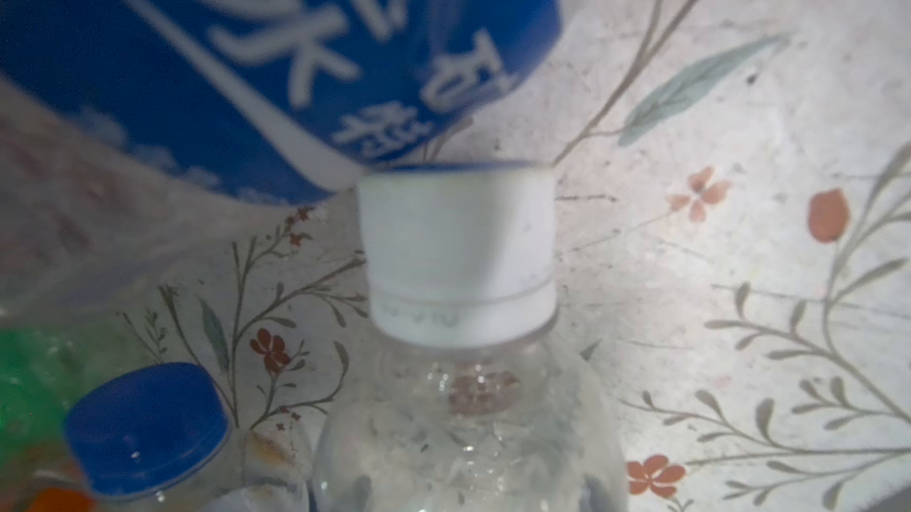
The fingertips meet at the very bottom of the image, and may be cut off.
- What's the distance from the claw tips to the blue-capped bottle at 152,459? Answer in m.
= 0.082
